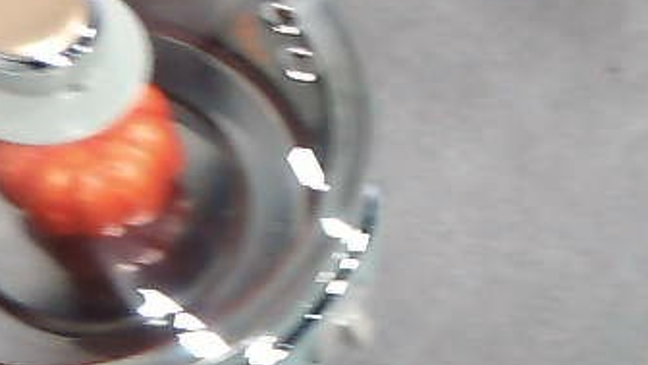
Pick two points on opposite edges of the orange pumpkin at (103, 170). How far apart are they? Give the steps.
Real size: about 7.6 cm
Edges: (13, 201), (181, 145)
Size in pixels = sqrt((181 - 13)^2 + (201 - 145)^2) = 177 px
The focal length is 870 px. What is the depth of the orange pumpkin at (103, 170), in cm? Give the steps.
Depth = focal length * real size / size in pixels = 870 * 7.6 / 177 = 37.4 cm
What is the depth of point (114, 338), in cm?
42.3
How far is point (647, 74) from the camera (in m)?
0.577
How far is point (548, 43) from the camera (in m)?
0.572
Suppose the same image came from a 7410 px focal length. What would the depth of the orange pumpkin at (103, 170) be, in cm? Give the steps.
Depth = focal length * real size / size in pixels = 7410 * 7.6 / 177 = 318.2 cm
